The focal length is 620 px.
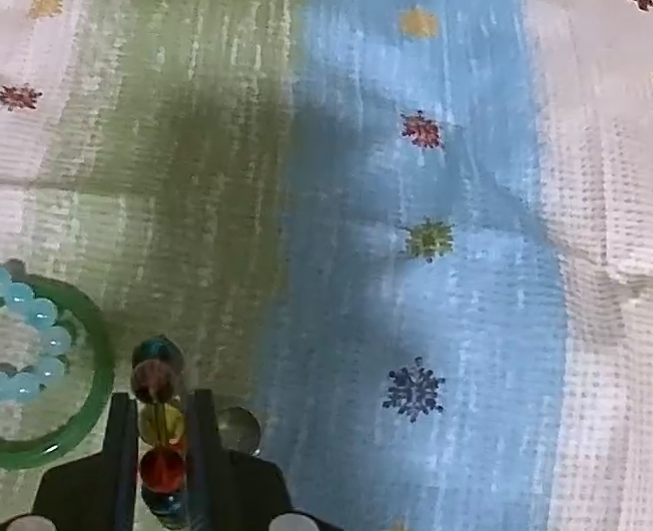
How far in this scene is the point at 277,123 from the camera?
0.26 m

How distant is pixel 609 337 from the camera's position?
0.24 m

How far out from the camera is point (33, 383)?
0.21 meters

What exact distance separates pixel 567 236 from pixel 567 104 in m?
0.07

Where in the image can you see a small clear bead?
[237,425]

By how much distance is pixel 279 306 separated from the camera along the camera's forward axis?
0.757 feet

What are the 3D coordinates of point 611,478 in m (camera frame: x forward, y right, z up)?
(0.214, 0.117, -0.080)

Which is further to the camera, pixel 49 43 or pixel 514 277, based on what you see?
pixel 49 43

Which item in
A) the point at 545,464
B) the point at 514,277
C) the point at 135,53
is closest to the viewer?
the point at 545,464

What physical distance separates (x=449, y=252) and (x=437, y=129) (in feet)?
0.20

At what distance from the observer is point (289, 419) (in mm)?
216

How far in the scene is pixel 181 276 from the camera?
0.760 ft

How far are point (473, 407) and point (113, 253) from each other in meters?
0.15

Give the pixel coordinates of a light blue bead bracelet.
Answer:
(5, 340)

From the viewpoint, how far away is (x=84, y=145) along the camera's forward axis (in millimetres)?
251

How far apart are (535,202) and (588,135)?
5.1cm

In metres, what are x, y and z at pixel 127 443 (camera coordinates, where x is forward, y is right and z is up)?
(0.100, -0.034, -0.031)

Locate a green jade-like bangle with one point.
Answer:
(85, 410)

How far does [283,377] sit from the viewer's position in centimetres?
22.1

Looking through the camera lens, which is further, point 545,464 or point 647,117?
point 647,117
